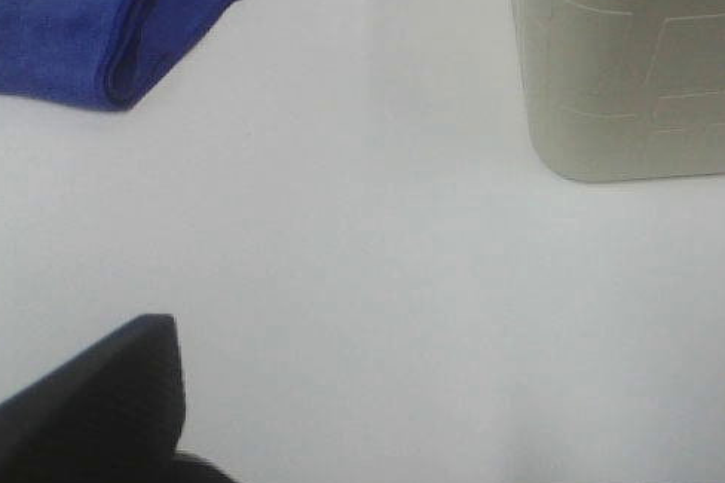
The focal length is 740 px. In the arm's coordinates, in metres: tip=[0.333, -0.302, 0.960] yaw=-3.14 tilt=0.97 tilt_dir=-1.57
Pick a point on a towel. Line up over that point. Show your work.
Towel: pixel (88, 20)
Going straight down, the gripper lands: below the picture
Offset right in the picture ~ -0.208 m
Offset up in the picture ~ 0.279 m
Picture right, in the arm's axes = (cos(yaw), sin(yaw)) = (cos(-3.14), sin(-3.14)) = (-1.000, -0.002)
Picture up, in the arm's axes = (-sin(yaw), cos(yaw)) = (0.002, -1.000)
Move = offset right * picture right + offset up * picture up = -0.208 * (-1.000, -0.002) + 0.279 * (0.002, -1.000) = (0.209, -0.279) m
Target = tip + move = (0.333, -0.302) + (0.209, -0.279) = (0.542, -0.581) m
Distance to move = sqrt(0.209**2 + (-0.279)**2) = 0.349 m
Lined up already (within 0.02 m)? 0.349 >= 0.02, so no
